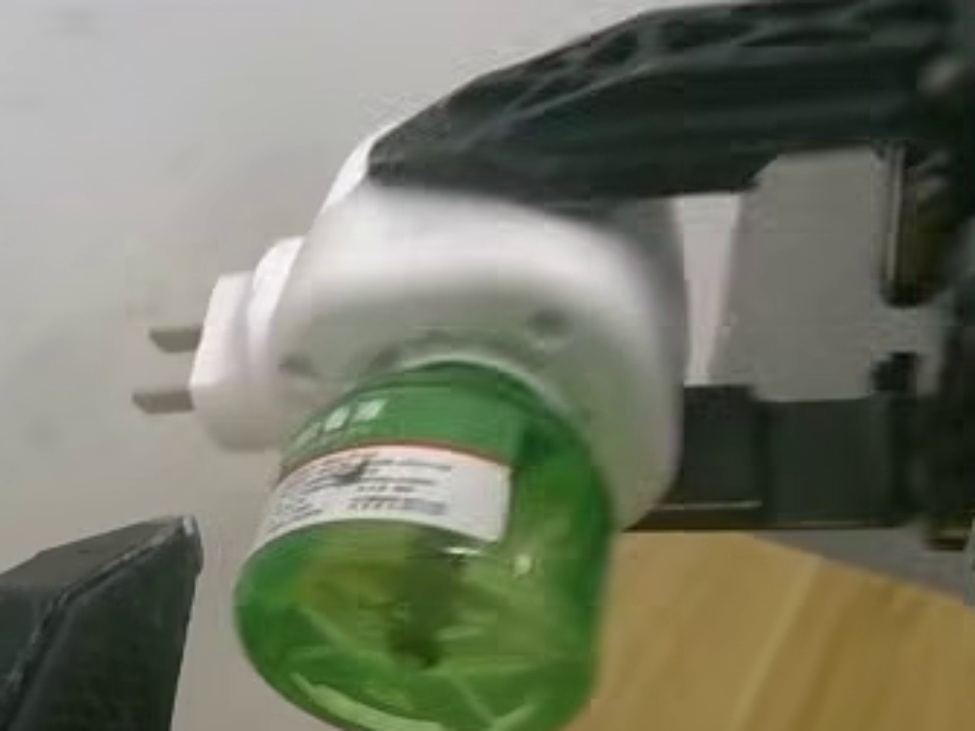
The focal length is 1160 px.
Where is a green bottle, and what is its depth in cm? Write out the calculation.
Position in the image: (344, 598)
Edges: (261, 532), (605, 576)
Span in the image = sqrt((605 - 261)**2 + (576 - 532)**2) = 347 px
Real span ~ 3.6 cm
Depth = focal length * real span / span in the image = 1160 * 3.6 / 347 = 12.0 cm
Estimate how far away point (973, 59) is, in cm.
12.5
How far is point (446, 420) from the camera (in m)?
0.120
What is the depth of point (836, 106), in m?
0.129
